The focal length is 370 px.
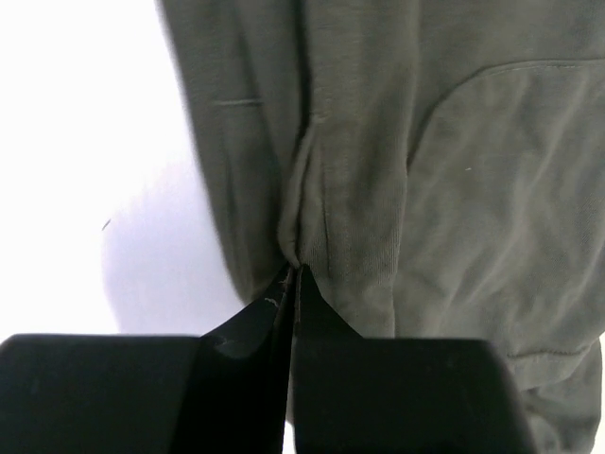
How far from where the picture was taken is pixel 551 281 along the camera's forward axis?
0.17 m

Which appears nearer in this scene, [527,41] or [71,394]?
[71,394]

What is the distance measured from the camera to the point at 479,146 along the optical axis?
5.41 inches

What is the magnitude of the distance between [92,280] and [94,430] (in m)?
0.13

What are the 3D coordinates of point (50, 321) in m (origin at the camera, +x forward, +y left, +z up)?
(0.143, 0.102, -0.038)

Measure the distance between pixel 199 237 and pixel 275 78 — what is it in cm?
6.4

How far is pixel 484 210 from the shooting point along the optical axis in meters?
0.15

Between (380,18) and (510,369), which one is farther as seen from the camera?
(510,369)

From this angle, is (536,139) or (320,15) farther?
(536,139)

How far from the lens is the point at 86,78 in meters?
0.10

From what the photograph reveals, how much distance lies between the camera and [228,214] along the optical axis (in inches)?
5.34

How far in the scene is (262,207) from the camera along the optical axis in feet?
0.44

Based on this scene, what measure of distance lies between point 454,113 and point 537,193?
55 mm

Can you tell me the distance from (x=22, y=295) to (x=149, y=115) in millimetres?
85

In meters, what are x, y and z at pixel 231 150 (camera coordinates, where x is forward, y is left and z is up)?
(0.124, 0.027, 0.024)

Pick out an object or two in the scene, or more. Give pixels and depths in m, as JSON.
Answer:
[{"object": "cloth", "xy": [397, 170], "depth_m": 0.133}]

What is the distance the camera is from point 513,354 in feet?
0.63

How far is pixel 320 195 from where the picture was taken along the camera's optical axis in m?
0.13
